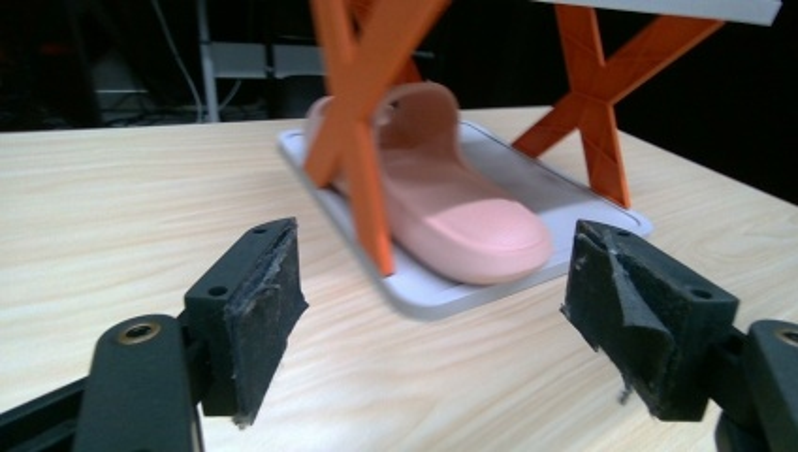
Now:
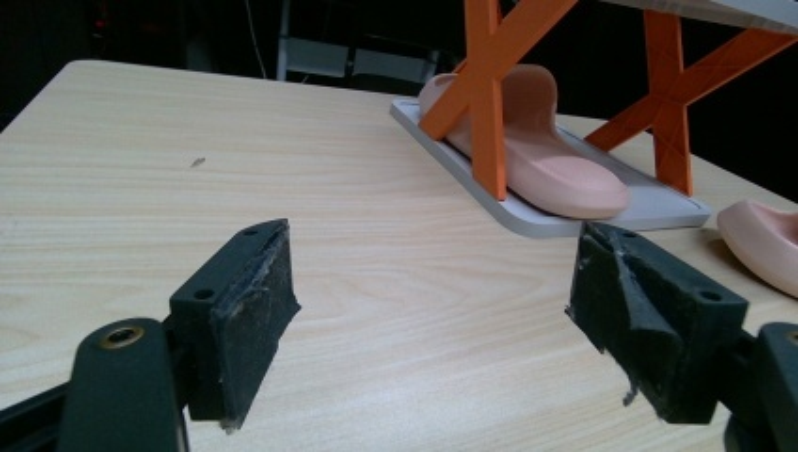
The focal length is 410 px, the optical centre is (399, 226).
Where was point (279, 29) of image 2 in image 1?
[198, 34]
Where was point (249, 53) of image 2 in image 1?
[171, 64]
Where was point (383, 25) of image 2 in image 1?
[297, 23]
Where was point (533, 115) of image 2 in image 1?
[436, 139]
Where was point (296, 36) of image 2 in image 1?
[218, 40]
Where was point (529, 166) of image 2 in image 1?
[423, 225]
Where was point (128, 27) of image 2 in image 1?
[21, 52]
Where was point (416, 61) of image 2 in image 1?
hidden
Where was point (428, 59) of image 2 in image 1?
hidden
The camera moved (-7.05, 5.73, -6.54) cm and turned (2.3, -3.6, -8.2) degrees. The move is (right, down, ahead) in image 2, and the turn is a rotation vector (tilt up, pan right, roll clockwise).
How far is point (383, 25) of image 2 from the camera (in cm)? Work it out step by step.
Same point in image 1: (297, 23)
Lens distortion: small
Corrected for the turn = (297, 23) rotated by (-2.3, 3.6, 8.2) degrees = (353, 35)
Parallax in x = 353 - 383 = -30 px
Pixels from centre = 353 - 399 = -46 px
Depth = (focal length * move right - pixels from centre * move ahead) / parallax = (410 * (-7.05) - (-46) * (-6.54)) / (-30) = (-2890.5 - 300.84) / (-30) = -3191.34 / (-30) = 106.4 cm
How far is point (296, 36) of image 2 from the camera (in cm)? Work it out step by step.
Same point in image 1: (218, 40)
Lens distortion: small
Corrected for the turn = (218, 40) rotated by (-2.3, 3.6, 8.2) degrees = (277, 42)
Parallax in x = 277 - 296 = -19 px
Pixels from centre = 277 - 399 = -122 px
Depth = (focal length * move right - pixels from centre * move ahead) / parallax = (410 * (-7.05) - (-122) * (-6.54)) / (-19) = (-2890.5 - 797.88) / (-19) = -3688.38 / (-19) = 194.1 cm
